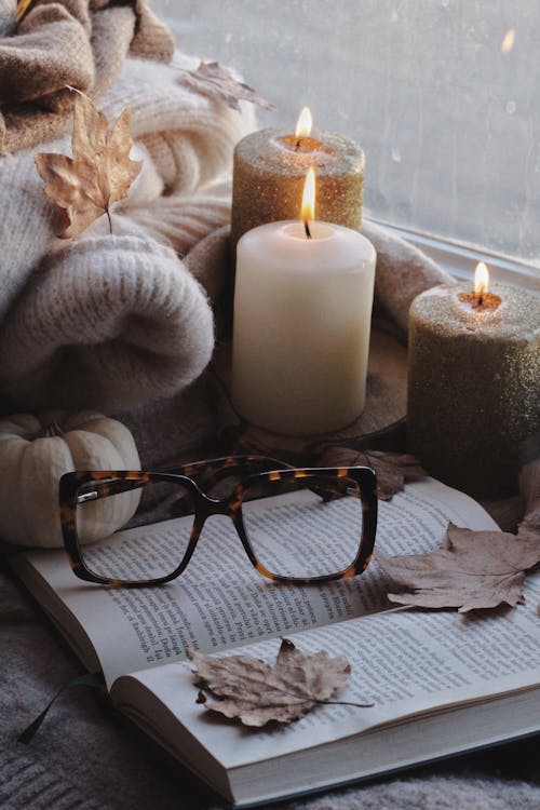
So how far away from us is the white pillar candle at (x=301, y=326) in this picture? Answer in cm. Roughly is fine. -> Approximately 81 cm
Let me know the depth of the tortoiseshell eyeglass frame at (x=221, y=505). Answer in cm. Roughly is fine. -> Approximately 74 cm
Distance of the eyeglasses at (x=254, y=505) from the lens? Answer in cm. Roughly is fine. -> Approximately 78 cm
